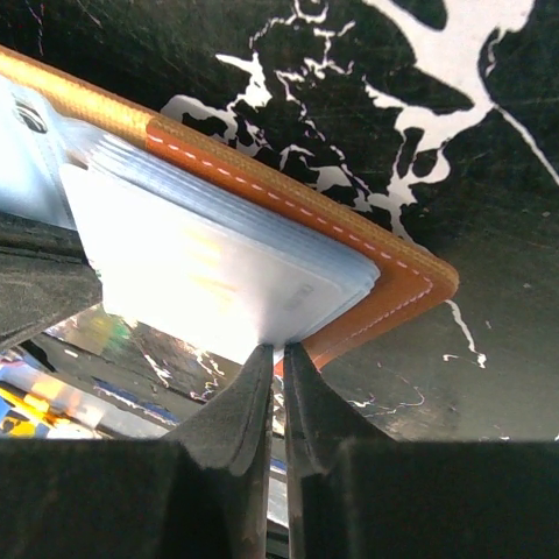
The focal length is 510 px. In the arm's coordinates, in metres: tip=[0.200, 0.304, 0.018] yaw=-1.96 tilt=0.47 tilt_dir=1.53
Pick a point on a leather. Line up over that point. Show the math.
Leather: pixel (418, 278)
Spot straight below the gripper: (286, 331)
Offset right in the picture ≈ 0.028 m
Offset up in the picture ≈ 0.062 m
Picture right, in the arm's axes = (cos(yaw), sin(yaw)) = (cos(-1.96), sin(-1.96)) = (-0.379, -0.925)
Picture up, in the arm's axes = (-sin(yaw), cos(yaw)) = (0.925, -0.379)
Move = offset right × picture right + offset up × picture up = 0.028 × (-0.379, -0.925) + 0.062 × (0.925, -0.379) = (0.047, -0.049) m
New position = tip + move = (0.200, 0.304) + (0.047, -0.049) = (0.247, 0.255) m
Length of the move = √(0.047² + (-0.049)²) = 0.068 m
Lined up before the move (within 0.02 m)? 0.068 ≥ 0.02, so no
